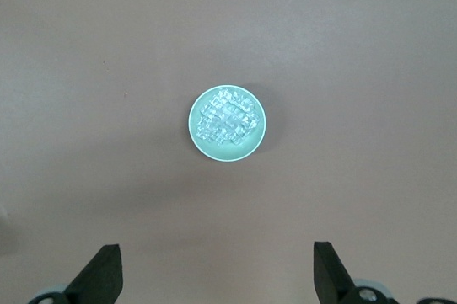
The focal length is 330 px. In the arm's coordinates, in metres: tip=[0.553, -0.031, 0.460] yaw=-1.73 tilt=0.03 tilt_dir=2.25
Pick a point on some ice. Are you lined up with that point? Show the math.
Ice: pixel (226, 120)
Spot straight below the gripper: (236, 129)
Offset right in the image ≈ -0.019 m
Offset up in the image ≈ 0.016 m
Image right, in the arm's axes = (cos(yaw), sin(yaw)) = (cos(-1.73), sin(-1.73)) = (-0.159, -0.987)
Image up, in the arm's axes = (-sin(yaw), cos(yaw)) = (0.987, -0.159)
Move = offset right × image right + offset up × image up = -0.019 × (-0.159, -0.987) + 0.016 × (0.987, -0.159) = (0.019, 0.016) m
New position = tip + move = (0.553, -0.031) + (0.019, 0.016) = (0.572, -0.015) m
Distance to move = √(0.019² + 0.016²) = 0.025 m
Lined up (within 0.02 m)? 0.025 ≥ 0.02, so no
